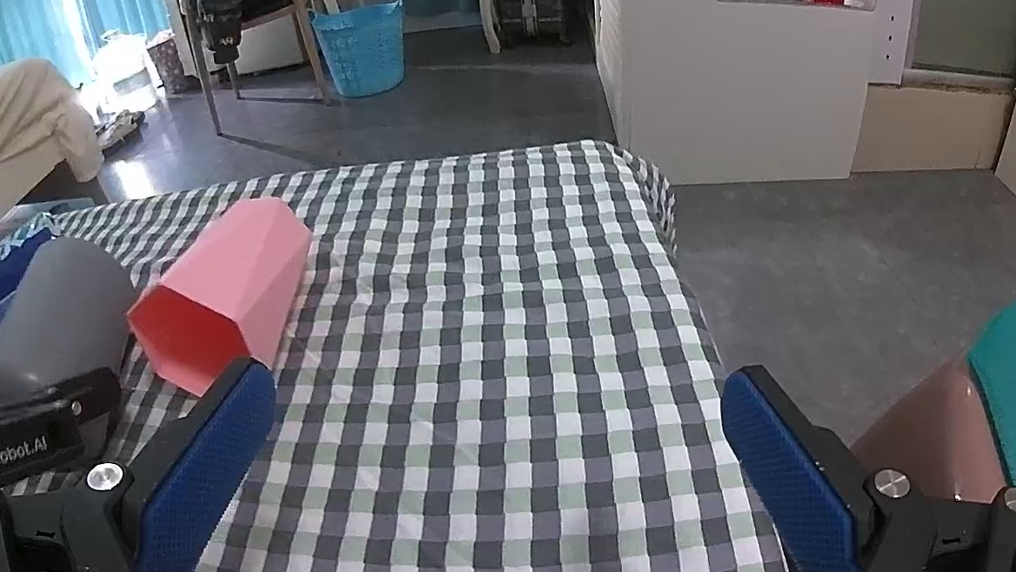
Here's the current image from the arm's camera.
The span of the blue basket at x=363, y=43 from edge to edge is 29.5 centimetres.
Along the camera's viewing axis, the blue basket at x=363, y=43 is 182.1 centimetres out.
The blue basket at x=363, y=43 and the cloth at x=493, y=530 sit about 187.1 centimetres from each other.
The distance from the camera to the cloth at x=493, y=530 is 15.7 centimetres.
